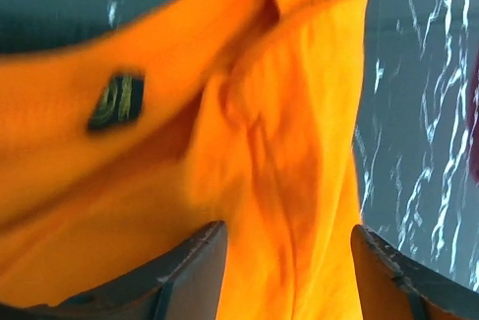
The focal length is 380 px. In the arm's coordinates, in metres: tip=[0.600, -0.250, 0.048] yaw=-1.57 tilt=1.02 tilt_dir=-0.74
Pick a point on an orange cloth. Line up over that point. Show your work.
Orange cloth: pixel (249, 61)
Where the gripper would land: (268, 227)
Offset right in the picture ≈ -0.008 m
Offset up in the picture ≈ 0.065 m
Picture right, in the arm's axes = (cos(yaw), sin(yaw)) = (cos(-1.57), sin(-1.57)) = (0.001, -1.000)
Picture up, in the arm's axes = (-sin(yaw), cos(yaw)) = (1.000, 0.001)
Move = offset right · picture right + offset up · picture up = -0.008 · (0.001, -1.000) + 0.065 · (1.000, 0.001) = (0.065, 0.008) m
New position = tip + move = (0.600, -0.250) + (0.065, 0.008) = (0.665, -0.242) m
Length of the move = √(0.065² + 0.008²) = 0.065 m
Lined up before the move (within 0.02 m)? 0.065 ≥ 0.02, so no
